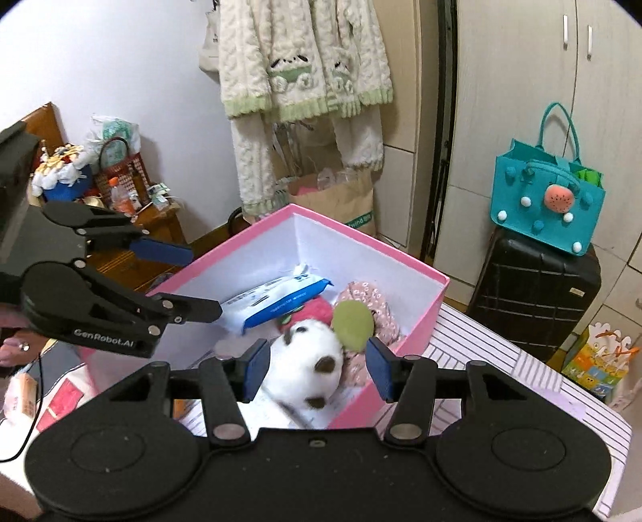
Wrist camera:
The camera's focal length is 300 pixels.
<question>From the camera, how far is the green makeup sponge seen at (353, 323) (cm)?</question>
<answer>26.7 centimetres.</answer>
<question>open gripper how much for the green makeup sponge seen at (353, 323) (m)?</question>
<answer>0.039 metres.</answer>
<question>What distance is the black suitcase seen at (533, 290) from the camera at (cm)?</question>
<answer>63.5 centimetres.</answer>
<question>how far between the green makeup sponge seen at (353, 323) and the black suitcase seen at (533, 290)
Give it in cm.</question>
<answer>65.1 centimetres.</answer>
